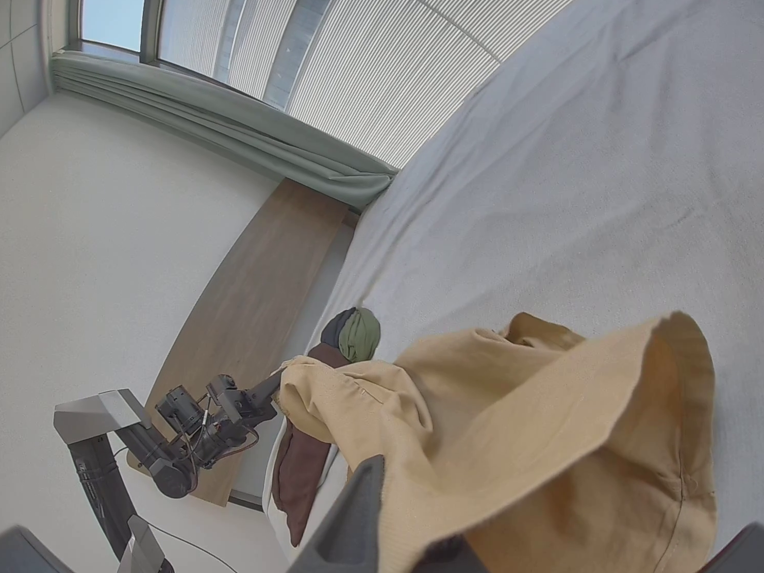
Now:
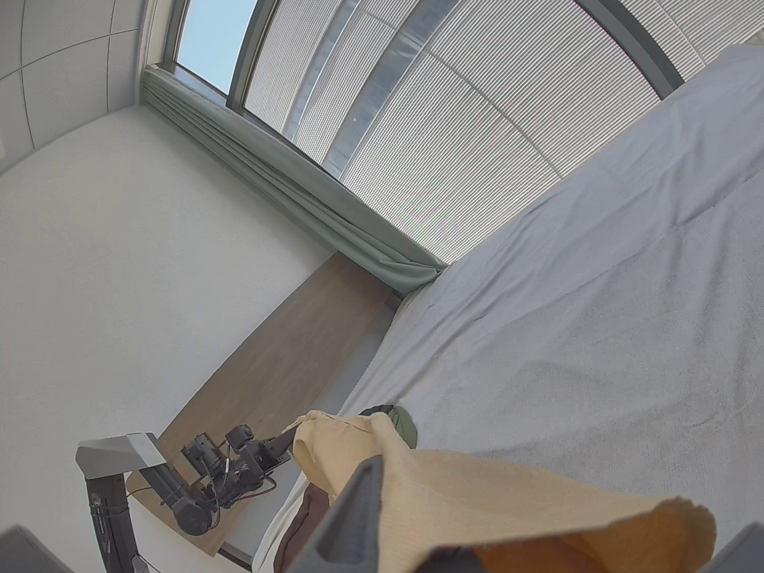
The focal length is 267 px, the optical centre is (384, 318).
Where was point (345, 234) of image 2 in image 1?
[287, 157]
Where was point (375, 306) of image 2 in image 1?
[333, 225]
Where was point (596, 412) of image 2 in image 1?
[552, 242]
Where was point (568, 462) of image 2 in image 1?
[528, 301]
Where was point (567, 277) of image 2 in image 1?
[510, 135]
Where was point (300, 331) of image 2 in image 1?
[260, 265]
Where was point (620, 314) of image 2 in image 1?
[566, 148]
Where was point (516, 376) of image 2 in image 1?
[466, 238]
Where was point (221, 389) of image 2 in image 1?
[193, 340]
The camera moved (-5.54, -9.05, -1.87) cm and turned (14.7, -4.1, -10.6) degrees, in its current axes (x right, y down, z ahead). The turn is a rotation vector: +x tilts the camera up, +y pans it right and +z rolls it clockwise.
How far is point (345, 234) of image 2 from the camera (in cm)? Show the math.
In image 1: (287, 157)
Lens distortion: too large to triangulate
Depth ≈ 134.3 cm
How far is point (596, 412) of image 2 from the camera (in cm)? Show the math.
In image 1: (552, 242)
Lens distortion: too large to triangulate
Depth ≈ 24.8 cm
